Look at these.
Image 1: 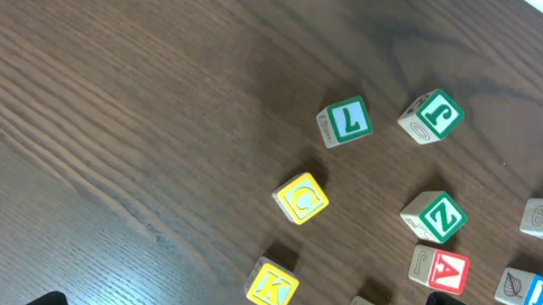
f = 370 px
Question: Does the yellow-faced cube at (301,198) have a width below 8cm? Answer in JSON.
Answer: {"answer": true}

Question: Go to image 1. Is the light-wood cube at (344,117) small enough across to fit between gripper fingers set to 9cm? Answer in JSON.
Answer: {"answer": true}

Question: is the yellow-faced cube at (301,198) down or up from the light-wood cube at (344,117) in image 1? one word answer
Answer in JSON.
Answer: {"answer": "down"}

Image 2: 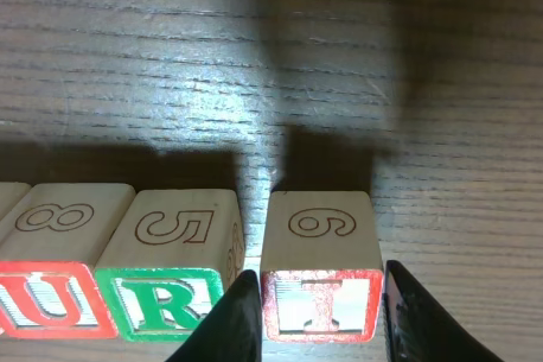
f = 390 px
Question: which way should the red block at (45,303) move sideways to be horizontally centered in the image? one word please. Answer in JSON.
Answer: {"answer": "right"}

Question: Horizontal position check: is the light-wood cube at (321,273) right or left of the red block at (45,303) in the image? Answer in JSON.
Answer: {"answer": "right"}

